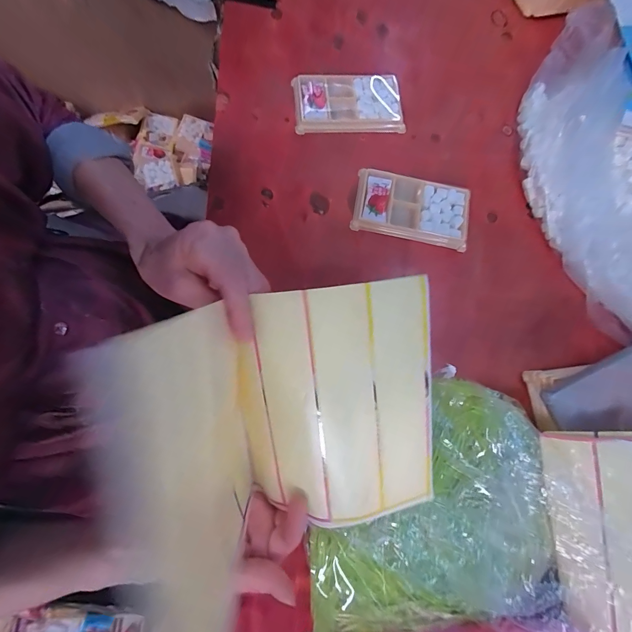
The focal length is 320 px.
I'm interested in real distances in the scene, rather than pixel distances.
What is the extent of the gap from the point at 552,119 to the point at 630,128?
8.5 cm

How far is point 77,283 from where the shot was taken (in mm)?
330

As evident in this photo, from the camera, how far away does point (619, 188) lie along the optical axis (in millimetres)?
370

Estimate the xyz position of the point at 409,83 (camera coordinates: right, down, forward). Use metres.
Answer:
(0.122, -0.303, 0.417)

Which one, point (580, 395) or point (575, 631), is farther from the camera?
point (580, 395)

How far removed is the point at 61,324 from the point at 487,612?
436 millimetres

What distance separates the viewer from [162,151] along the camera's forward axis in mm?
723

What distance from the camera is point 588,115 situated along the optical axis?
1.232 feet

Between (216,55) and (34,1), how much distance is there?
42.9 centimetres

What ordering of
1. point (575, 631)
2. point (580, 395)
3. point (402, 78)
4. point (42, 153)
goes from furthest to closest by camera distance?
point (402, 78), point (580, 395), point (42, 153), point (575, 631)

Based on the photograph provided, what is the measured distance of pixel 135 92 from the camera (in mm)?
721

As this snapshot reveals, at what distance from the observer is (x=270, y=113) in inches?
15.63

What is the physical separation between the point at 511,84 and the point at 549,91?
0.05 metres

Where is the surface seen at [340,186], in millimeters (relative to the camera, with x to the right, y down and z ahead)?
(31, -160, 395)

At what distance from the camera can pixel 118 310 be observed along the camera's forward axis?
0.34m

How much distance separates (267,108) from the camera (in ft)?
1.30

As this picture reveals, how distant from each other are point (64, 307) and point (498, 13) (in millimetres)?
694

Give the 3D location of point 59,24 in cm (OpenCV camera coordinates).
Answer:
(-50.6, -57.6, 63.2)

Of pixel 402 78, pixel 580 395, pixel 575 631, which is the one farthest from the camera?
pixel 402 78

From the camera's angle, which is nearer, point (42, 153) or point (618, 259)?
point (42, 153)

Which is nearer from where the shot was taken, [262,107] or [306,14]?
[262,107]

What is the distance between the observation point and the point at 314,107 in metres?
0.40

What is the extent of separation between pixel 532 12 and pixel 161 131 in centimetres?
72.6
